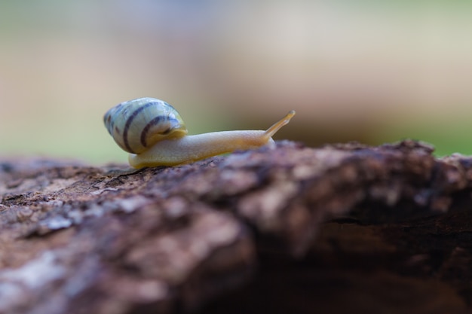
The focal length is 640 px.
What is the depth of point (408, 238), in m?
0.097
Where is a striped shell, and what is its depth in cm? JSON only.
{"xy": [143, 123], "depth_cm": 12.9}
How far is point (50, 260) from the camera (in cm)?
8.4
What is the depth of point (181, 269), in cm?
7.5
